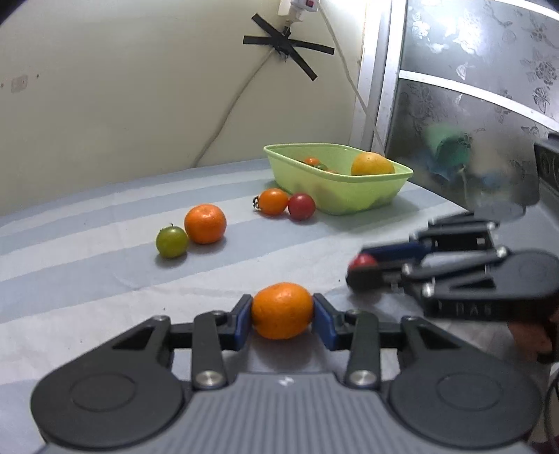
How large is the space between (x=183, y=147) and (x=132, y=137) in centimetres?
10.0

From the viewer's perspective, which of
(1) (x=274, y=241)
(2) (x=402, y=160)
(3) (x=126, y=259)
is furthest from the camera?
(2) (x=402, y=160)

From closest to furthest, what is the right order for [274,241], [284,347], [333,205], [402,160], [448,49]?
[284,347]
[274,241]
[333,205]
[448,49]
[402,160]

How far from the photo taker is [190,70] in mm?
357

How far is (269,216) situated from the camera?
0.280 meters

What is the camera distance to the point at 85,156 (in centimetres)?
31.8

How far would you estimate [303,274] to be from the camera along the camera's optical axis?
0.664 ft

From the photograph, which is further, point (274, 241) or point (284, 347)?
point (274, 241)

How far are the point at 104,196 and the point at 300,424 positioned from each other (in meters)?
0.386

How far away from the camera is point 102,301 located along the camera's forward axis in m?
0.149

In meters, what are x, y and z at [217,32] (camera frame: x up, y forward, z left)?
(0.363, 0.340, 0.120)

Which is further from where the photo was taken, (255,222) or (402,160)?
(402,160)

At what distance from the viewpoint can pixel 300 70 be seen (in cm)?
47.6

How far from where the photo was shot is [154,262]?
0.637 feet

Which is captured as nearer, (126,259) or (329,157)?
(126,259)

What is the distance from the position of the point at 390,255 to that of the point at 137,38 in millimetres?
466

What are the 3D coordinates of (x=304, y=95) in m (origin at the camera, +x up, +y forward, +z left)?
(0.317, 0.516, -0.044)

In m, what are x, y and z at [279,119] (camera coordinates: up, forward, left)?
(0.254, 0.514, 0.012)

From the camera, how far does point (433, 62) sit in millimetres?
433

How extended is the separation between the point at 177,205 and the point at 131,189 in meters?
0.120

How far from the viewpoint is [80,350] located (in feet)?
0.367

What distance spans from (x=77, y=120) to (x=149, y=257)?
0.308 m

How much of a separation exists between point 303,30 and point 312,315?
1.853 feet
